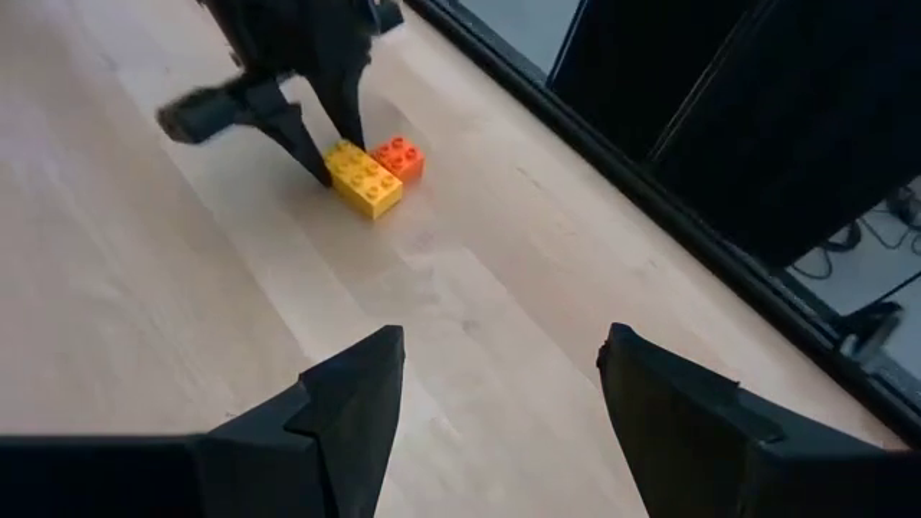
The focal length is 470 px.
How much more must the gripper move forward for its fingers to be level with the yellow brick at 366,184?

That'd be 25.7 centimetres.

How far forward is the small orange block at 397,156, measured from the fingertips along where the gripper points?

Approximately 28.3 centimetres.

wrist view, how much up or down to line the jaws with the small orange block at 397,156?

Moving 0.4 centimetres up aligns it.

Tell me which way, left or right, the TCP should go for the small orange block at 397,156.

Left, I think.

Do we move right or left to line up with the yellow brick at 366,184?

For the yellow brick at 366,184, it's left.

